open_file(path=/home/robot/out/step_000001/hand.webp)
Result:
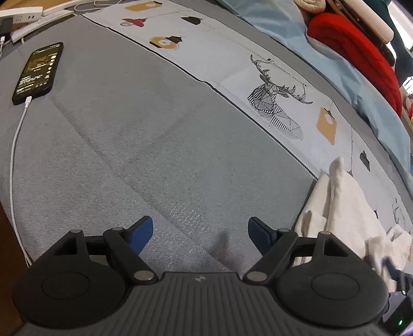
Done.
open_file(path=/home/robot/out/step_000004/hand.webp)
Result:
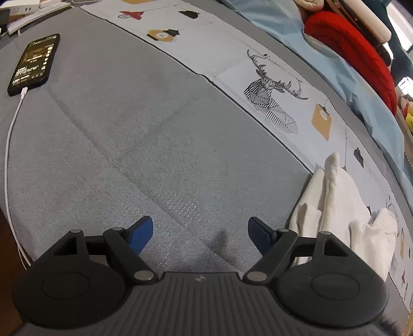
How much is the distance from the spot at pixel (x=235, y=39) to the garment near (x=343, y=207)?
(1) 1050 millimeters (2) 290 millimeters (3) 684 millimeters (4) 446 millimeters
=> 4
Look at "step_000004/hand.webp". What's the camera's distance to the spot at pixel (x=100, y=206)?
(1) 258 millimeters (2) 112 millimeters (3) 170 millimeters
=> 3
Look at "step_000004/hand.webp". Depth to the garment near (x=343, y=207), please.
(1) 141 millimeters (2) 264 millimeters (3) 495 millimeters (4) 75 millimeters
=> 2
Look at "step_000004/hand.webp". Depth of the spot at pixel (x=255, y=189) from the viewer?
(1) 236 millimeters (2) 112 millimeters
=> 1
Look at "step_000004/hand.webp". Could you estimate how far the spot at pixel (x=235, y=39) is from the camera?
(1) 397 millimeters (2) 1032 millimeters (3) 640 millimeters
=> 1
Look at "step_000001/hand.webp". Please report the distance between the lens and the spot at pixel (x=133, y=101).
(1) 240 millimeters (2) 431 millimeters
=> 1
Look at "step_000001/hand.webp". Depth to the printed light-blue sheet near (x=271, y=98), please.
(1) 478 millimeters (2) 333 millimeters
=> 2
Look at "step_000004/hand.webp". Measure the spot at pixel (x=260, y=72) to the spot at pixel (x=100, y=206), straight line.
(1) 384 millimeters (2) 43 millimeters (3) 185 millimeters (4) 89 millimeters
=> 1
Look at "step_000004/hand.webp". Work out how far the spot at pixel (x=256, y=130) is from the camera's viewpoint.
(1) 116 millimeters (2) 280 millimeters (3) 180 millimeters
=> 2
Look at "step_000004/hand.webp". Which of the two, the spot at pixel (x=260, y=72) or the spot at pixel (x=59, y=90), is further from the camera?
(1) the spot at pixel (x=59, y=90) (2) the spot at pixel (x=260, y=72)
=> 2
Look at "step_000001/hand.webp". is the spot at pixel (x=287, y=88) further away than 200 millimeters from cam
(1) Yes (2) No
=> 1
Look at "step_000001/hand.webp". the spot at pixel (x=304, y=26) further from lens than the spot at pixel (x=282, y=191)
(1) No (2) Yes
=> 2
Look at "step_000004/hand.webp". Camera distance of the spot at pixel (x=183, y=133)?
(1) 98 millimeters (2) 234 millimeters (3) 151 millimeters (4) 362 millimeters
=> 2
